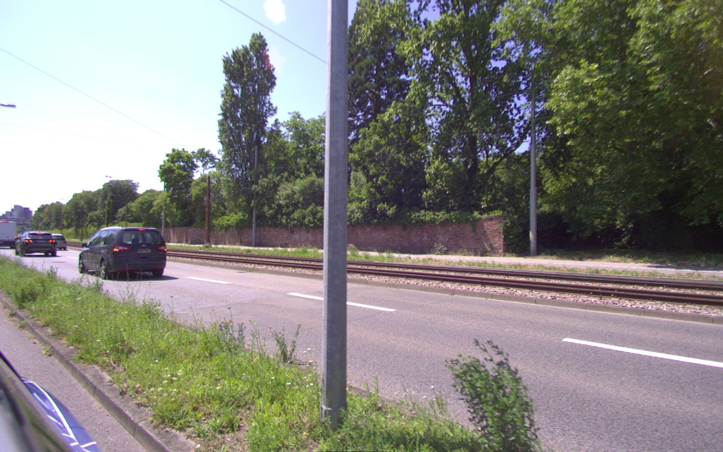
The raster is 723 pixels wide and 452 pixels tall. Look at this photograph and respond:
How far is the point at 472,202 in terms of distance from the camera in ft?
77.1

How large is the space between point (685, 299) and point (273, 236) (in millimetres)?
32741

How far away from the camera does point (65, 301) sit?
24.8ft

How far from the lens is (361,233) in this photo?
29124 mm

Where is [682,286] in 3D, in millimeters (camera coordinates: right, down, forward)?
(9916, 1815, 11402)

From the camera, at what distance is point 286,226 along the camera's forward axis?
35.3 metres

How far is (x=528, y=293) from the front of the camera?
31.9ft

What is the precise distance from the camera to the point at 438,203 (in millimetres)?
24190

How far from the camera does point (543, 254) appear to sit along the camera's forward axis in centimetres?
2164

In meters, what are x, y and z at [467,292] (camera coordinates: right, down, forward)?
(2.97, 1.75, 9.98)

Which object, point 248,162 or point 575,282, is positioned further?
point 248,162

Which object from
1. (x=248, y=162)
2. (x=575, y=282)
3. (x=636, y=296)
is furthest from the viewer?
(x=248, y=162)

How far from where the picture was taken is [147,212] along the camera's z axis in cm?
5982

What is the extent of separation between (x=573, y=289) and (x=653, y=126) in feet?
35.8

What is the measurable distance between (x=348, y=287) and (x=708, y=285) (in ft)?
34.9

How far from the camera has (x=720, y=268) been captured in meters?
15.1

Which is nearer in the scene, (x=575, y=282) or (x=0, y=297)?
(x=0, y=297)

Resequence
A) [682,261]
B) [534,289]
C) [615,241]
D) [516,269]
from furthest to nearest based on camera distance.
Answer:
[615,241], [682,261], [516,269], [534,289]

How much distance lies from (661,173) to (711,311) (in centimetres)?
1387

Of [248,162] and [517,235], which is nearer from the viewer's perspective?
[517,235]

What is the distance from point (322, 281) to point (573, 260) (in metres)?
13.8

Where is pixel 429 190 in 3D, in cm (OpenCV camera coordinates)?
(517, -238, 2657)

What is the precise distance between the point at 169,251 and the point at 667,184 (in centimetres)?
2230
